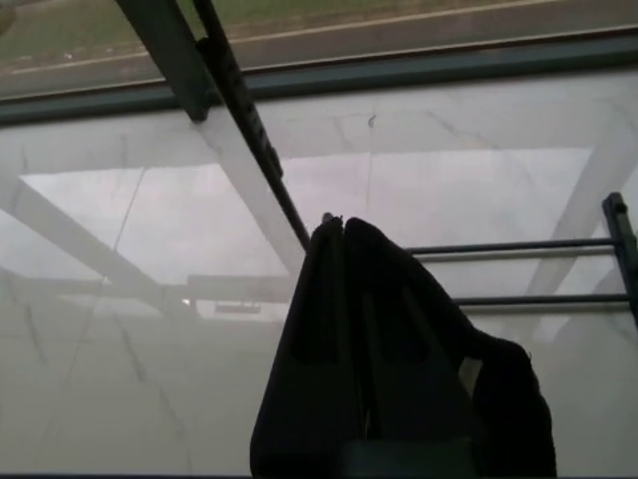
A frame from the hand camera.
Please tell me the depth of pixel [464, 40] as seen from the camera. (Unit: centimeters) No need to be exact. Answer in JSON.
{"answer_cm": 136}
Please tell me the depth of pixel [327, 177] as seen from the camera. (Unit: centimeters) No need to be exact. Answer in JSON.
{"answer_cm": 132}
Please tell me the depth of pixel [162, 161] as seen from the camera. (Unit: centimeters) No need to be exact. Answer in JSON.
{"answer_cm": 149}
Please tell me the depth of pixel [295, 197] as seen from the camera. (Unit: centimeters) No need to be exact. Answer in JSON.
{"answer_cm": 130}
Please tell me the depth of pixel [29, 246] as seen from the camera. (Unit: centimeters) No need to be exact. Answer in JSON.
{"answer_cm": 143}
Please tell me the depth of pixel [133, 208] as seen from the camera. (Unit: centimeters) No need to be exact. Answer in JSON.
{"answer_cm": 141}
